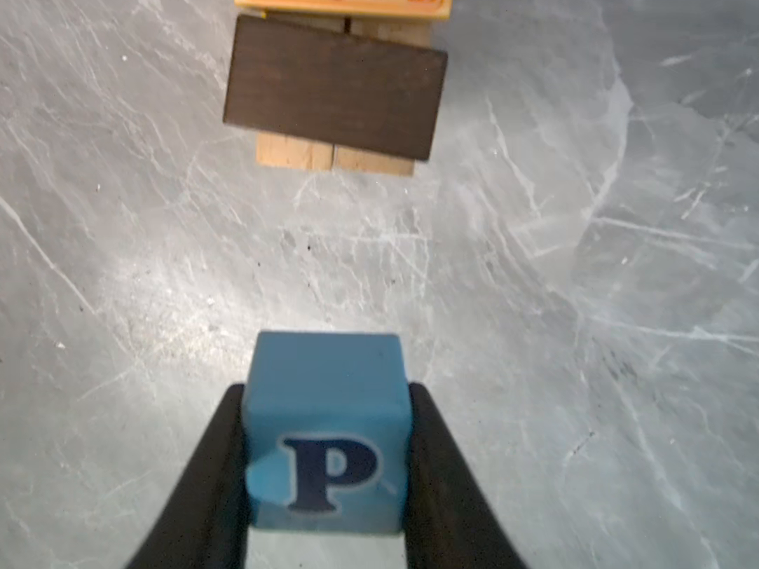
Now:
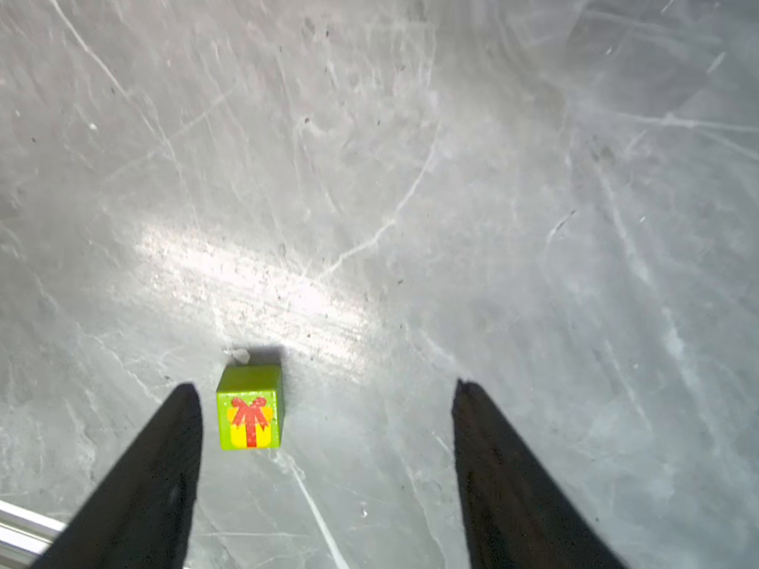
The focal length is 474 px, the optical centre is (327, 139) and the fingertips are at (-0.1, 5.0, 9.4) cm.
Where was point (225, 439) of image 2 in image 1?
out of view
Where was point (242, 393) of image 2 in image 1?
out of view
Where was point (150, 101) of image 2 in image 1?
[121, 320]
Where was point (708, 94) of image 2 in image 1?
[741, 305]
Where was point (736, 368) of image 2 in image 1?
out of view
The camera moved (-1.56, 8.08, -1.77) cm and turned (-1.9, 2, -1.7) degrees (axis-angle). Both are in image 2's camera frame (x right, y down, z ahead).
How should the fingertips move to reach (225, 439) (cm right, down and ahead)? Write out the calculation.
Match in image 1: out of view, so can't triangulate
Depth ≈ 22.4 cm
Right of the camera ≈ -4.9 cm
Down from the camera ≈ 13.3 cm
Offset = (right, down, depth) - fingertips = (-4.9, 13.3, 22.4) - (-0.1, 5.0, 9.4) = (-4.8, 8.3, 13.0) cm
Between the fingers? no
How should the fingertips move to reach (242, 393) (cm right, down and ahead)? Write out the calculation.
Match in image 1: out of view, so can't triangulate
Depth ≈ 22.1 cm
Right of the camera ≈ -4.0 cm
Down from the camera ≈ 11.1 cm
Offset = (right, down, depth) - fingertips = (-4.0, 11.1, 22.1) - (-0.1, 5.0, 9.4) = (-3.9, 6.1, 12.7) cm
Between the fingers? no
